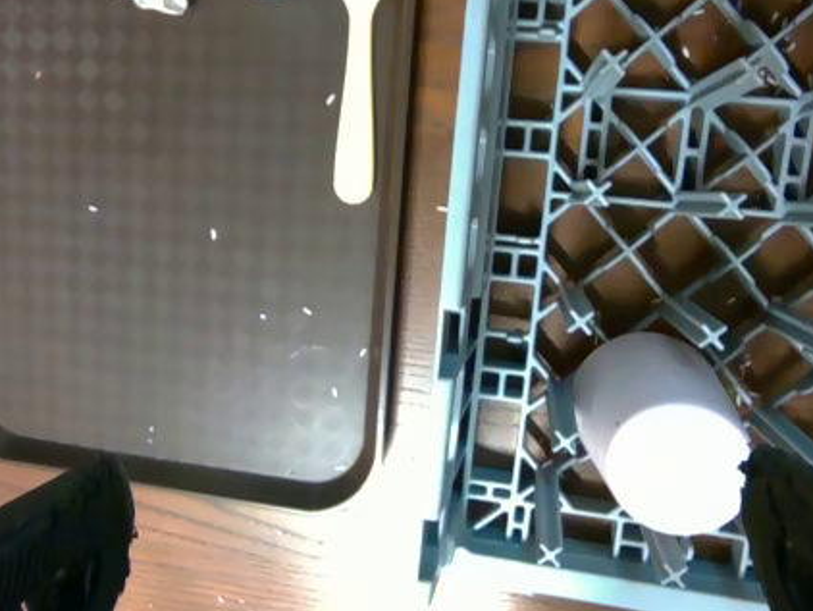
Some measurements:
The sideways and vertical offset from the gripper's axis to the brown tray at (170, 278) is 16 centimetres to the left and 9 centimetres down.
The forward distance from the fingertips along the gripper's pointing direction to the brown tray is 28 centimetres.
